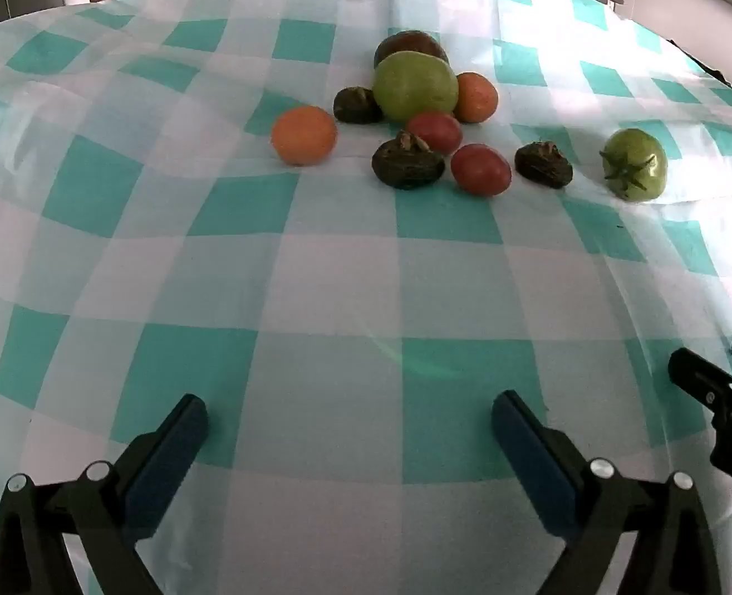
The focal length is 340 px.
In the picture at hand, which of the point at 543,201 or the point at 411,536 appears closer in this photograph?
the point at 411,536

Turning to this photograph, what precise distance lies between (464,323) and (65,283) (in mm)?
216

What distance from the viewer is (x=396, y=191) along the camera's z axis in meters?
0.191

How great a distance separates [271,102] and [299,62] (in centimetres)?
7.3

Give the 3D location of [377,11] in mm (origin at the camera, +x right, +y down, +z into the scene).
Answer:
(16, -291, 259)

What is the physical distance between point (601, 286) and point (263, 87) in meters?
0.286

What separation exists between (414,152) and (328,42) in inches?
7.90

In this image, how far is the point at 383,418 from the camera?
11.4cm

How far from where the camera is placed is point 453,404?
117 mm

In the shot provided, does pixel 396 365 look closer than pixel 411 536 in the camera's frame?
No

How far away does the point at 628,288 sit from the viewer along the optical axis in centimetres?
15.4

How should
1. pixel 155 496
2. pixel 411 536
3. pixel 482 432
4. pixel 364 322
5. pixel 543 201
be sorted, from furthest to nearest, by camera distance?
pixel 543 201, pixel 364 322, pixel 482 432, pixel 411 536, pixel 155 496

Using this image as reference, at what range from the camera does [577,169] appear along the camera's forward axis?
23.0 centimetres

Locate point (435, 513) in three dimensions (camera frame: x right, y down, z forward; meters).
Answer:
(0.023, 0.070, 0.094)

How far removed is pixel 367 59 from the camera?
27.7cm

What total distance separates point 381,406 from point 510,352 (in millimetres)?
58

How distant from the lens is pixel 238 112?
219 millimetres

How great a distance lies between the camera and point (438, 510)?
0.309ft

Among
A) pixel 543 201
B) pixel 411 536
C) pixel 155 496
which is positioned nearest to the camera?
pixel 155 496

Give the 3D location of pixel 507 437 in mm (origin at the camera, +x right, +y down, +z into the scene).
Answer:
(45, 44, 96)

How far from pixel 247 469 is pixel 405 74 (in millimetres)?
246

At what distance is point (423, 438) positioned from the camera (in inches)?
4.32
